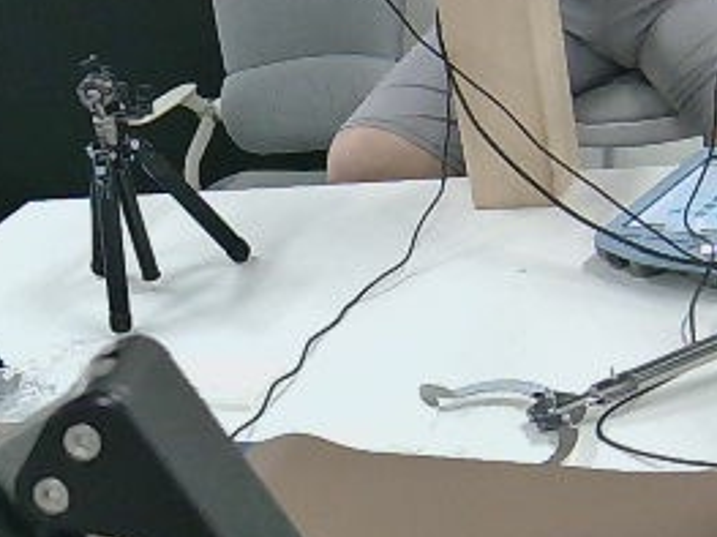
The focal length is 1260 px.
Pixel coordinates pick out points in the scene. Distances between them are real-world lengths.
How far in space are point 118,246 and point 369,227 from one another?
295 mm

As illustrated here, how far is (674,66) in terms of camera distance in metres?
1.666

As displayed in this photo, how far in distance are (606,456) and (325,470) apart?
253 millimetres

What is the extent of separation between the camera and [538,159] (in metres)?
1.439

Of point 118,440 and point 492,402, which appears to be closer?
point 118,440

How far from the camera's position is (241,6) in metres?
2.643

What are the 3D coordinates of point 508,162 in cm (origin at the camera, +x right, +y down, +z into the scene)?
(16.0, -11.4, 144.6)

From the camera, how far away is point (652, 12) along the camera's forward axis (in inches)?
68.19

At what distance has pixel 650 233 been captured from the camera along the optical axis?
4.147 feet

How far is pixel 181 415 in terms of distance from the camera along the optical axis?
0.631 feet

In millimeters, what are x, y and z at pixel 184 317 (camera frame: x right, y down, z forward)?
(-193, 53, 1396)

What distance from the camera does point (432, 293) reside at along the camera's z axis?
131.8cm

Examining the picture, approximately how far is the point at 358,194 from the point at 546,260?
33.9 cm

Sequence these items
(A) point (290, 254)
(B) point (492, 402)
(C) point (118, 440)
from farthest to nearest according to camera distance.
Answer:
(A) point (290, 254)
(B) point (492, 402)
(C) point (118, 440)

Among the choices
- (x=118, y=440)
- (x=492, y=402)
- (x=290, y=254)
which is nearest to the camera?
(x=118, y=440)

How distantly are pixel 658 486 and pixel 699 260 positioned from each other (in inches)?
17.85

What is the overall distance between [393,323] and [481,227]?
20.6 centimetres

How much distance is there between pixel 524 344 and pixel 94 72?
0.598 metres

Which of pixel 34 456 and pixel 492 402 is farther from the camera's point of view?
pixel 492 402

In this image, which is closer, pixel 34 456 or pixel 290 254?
pixel 34 456

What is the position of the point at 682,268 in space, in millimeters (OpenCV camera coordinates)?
(289, 3, 1207)

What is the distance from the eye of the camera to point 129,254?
5.106 ft

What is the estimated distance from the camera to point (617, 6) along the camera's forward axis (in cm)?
177.7
